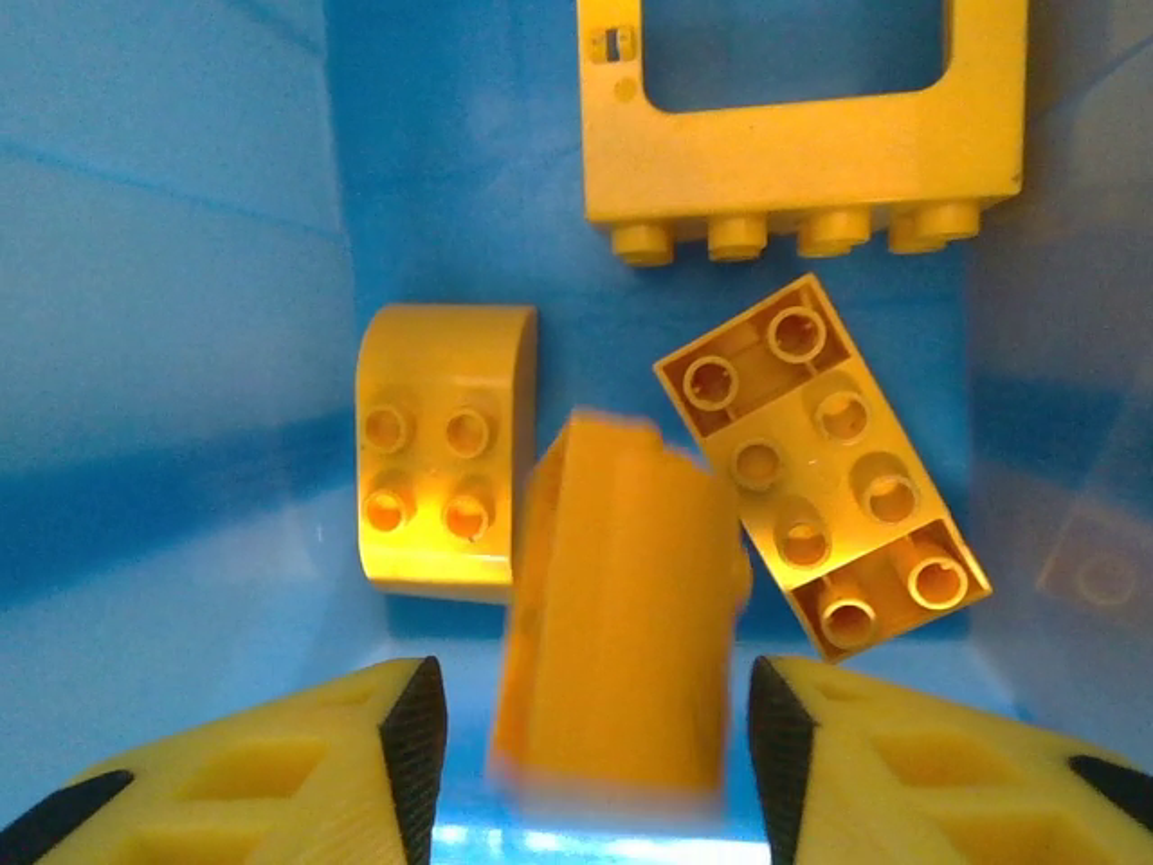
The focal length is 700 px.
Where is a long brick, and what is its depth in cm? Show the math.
Location: (820, 469)
Opposite edges: (733, 319), (909, 629)
Apparent size = sqrt((909 - 733)^2 + (629 - 319)^2) = 356 px
Actual size: about 6.3 cm
Depth = focal length * actual size / apparent size = 700 * 6.3 / 356 = 12.4 cm
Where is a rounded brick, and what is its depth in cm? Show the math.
Location: (442, 453)
Opposite edges: (441, 596), (447, 304)
Apparent size = sqrt((447 - 441)^2 + (596 - 304)^2) = 292 px
Actual size: about 5.8 cm
Depth = focal length * actual size / apparent size = 700 * 5.8 / 292 = 13.9 cm
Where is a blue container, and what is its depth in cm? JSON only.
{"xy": [161, 363], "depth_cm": 10.6}
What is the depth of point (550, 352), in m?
0.147
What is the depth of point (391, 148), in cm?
14.8
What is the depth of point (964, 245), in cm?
12.7
